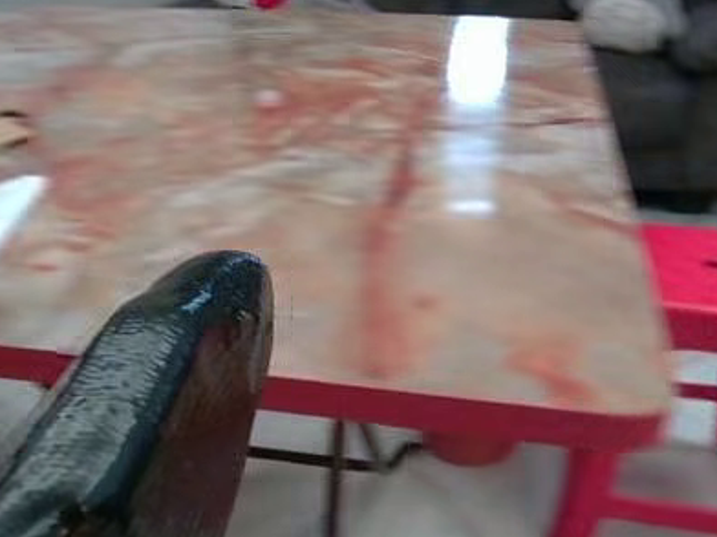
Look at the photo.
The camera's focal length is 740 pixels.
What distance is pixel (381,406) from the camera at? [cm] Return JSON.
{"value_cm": 28}
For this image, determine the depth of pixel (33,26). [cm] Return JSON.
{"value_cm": 100}
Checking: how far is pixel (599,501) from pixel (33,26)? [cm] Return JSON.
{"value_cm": 98}
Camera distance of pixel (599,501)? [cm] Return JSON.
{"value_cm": 97}
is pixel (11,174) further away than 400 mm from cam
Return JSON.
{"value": true}
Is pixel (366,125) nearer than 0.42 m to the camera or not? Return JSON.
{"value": false}
